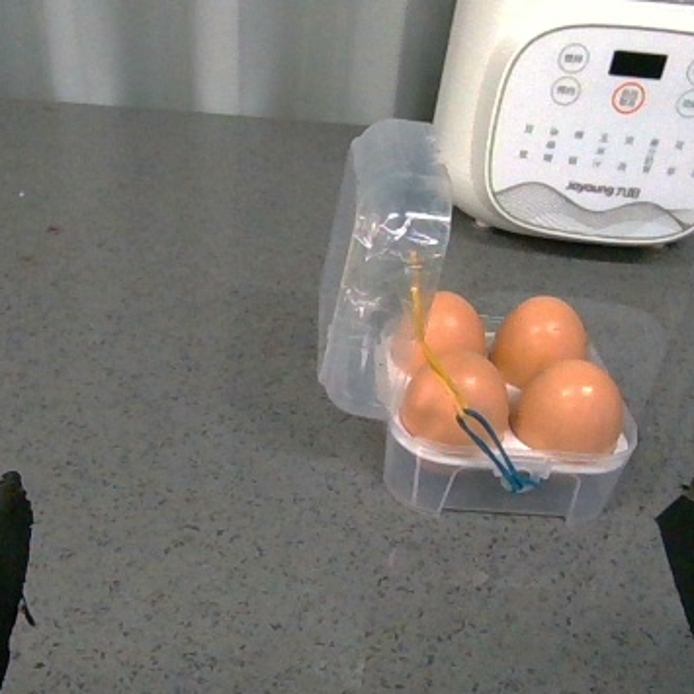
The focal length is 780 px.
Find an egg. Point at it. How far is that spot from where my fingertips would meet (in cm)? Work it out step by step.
Where the fingertips would meet: at (344, 503), depth ≈ 10.2 cm
Egg: at (571, 411), depth ≈ 29.9 cm
Ahead = object depth - fingertip depth = 29.9 - 10.2 = 19.7 cm
Right of the fingertips ≈ 10.5 cm
Down from the fingertips ≈ 0.6 cm
Distance = √(ahead² + right² + down²) = √(19.7² + 10.5² + 0.6²) = 22.3 cm
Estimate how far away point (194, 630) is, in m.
0.265
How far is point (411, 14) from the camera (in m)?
0.708
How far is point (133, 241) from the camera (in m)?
0.517
